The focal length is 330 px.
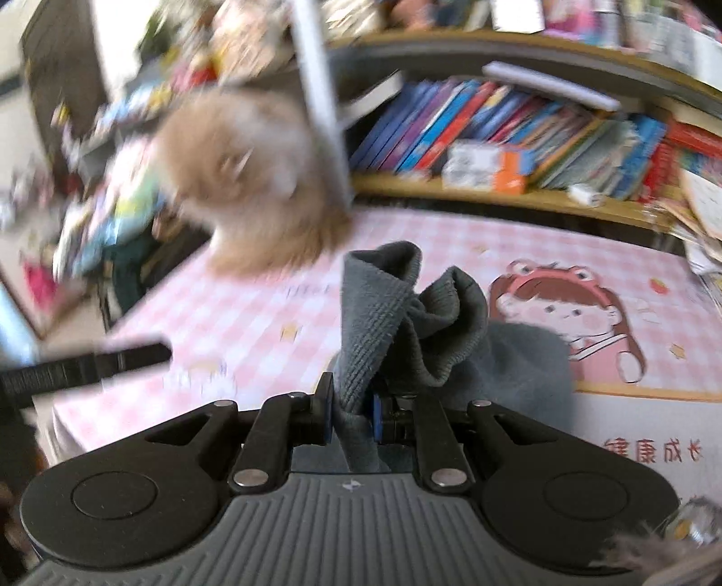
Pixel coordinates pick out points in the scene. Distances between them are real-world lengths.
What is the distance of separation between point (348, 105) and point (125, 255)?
1.650ft

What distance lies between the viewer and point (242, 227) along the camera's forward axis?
51.4 cm

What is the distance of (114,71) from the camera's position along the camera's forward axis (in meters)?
0.898

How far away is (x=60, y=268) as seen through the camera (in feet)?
1.941

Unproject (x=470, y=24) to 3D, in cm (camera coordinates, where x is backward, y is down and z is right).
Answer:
(-40.5, -47.6, 21.1)

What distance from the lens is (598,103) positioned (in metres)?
0.330

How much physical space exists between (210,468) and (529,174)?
60.8 cm

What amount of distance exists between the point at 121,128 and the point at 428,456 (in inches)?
43.11

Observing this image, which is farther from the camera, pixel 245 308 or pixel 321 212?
pixel 321 212

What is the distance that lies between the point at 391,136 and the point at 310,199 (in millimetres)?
232

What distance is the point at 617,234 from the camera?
468 millimetres

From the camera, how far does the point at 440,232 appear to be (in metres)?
0.523

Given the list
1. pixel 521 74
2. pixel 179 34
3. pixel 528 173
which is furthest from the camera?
pixel 179 34

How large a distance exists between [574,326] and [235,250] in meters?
0.499

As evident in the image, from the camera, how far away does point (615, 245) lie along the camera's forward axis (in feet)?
1.428

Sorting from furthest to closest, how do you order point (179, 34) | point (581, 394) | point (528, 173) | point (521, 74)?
point (179, 34), point (528, 173), point (521, 74), point (581, 394)

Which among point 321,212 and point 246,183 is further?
point 321,212

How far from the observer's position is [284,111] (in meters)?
0.472

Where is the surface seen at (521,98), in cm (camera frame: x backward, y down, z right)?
(-45.7, -35.4, 30.6)

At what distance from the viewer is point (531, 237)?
48.0cm

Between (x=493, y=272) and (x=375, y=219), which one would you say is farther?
(x=375, y=219)

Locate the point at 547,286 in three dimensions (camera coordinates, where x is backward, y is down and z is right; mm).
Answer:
(-387, -18, 262)

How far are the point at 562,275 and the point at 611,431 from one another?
0.245 meters
